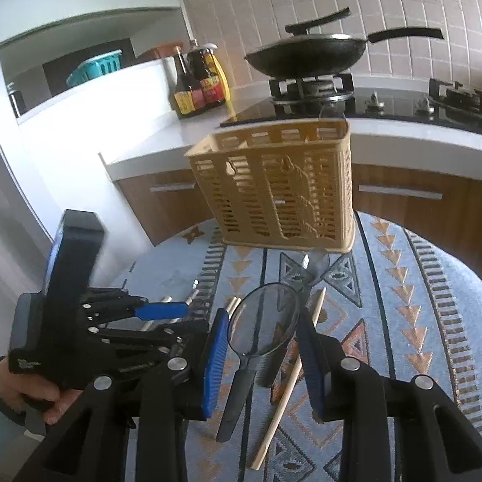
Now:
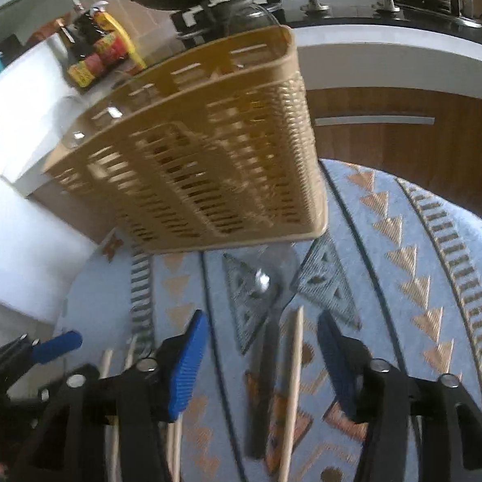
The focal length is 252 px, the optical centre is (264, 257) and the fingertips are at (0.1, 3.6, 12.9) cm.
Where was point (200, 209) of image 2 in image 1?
[277, 213]
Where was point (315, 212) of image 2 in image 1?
[345, 234]
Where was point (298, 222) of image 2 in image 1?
[334, 238]
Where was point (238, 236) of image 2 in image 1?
[294, 241]
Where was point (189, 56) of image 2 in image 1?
[294, 124]
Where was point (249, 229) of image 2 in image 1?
[303, 236]
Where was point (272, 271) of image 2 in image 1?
[311, 267]
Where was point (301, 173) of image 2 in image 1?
[342, 209]
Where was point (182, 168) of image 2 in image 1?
[279, 183]
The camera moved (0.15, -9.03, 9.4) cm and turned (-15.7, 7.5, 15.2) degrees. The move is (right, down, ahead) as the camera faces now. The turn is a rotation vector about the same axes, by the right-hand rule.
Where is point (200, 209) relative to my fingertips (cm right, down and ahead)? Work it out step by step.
In image 1: (277, 213)
Lens distortion: small
With the camera's turn undone = (277, 213) rotated by (15.7, -7.5, -15.2) degrees = (221, 139)
Disparity in y = 139 - 209 = -70 px
Pixels from centre = 139 - 257 = -118 px
Depth = (focal length * move down - pixels from centre * move ahead) / disparity = (252 * (-9.03) - (-118) * 9.4) / (-70) = (-2275.56 - (-1109.2)) / (-70) = -1166.36 / (-70) = 16.7 cm
Right of the camera ≈ -4.4 cm
Down from the camera ≈ -3.2 cm
Offset = (right, down, depth) - fingertips = (-4.4, -3.2, 16.7) - (0.1, 3.6, 12.9) = (-4.5, -6.8, 3.8) cm
Between the fingers? no
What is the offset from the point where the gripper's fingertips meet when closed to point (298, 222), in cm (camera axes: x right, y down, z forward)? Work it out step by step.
In image 1: (334, 238)
Lens distortion: small
With the camera's turn undone = (334, 238) rotated by (15.7, -7.5, -15.2) degrees = (286, 153)
Disparity in y = 153 - 222 = -69 px
Pixels from centre = 153 - 257 = -104 px
Depth = (focal length * move down - pixels from centre * move ahead) / disparity = (252 * (-9.03) - (-104) * 9.4) / (-69) = (-2275.56 - (-977.6)) / (-69) = -1297.96 / (-69) = 18.8 cm
Right of the camera = (x - centre x) * depth / focal length = (298 - 264) * 18.8 / 252 = 2.5 cm
Down from the camera = (y - centre y) * depth / focal length = (222 - 257) * 18.8 / 252 = -2.6 cm
Offset = (right, down, depth) - fingertips = (2.5, -2.6, 18.8) - (0.1, 3.6, 12.9) = (2.4, -6.2, 5.9) cm
Between the fingers? no
